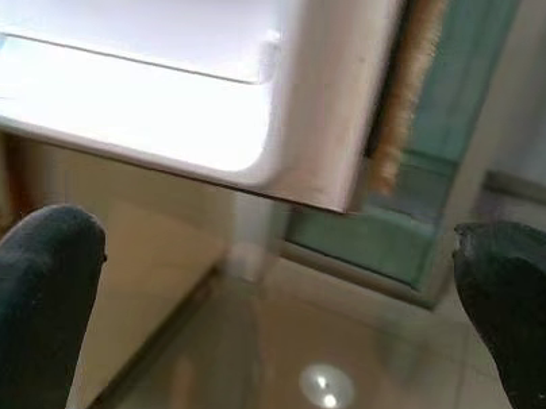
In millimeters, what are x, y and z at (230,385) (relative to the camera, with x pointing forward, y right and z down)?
(1017, -80, 333)

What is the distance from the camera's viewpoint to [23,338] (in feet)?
0.216

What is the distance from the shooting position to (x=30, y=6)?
1.214 feet

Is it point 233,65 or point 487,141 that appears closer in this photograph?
point 233,65

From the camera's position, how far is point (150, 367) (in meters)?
1.021

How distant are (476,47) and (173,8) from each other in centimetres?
78.0

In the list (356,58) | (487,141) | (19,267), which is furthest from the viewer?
(487,141)

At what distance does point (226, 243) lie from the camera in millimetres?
1142

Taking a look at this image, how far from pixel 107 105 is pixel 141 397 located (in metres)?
0.759

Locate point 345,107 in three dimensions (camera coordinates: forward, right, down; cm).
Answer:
(32.1, 4.2, -5.7)

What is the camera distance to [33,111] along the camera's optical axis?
0.335m

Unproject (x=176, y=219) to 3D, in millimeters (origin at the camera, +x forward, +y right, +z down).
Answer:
(877, -156, 24)

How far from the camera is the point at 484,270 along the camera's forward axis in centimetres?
9.2

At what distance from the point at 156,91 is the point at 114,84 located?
1.19 inches

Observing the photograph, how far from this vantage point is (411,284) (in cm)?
122.8

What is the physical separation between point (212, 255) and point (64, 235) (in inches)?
40.33

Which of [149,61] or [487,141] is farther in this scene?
[487,141]

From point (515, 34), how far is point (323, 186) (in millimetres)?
771

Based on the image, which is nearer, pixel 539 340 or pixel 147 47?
pixel 539 340

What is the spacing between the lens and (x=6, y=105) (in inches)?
13.43

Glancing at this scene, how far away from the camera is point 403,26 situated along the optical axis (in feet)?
1.004

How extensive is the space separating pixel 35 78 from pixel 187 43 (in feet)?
0.354

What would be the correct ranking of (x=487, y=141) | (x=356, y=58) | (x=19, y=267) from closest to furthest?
(x=19, y=267) → (x=356, y=58) → (x=487, y=141)
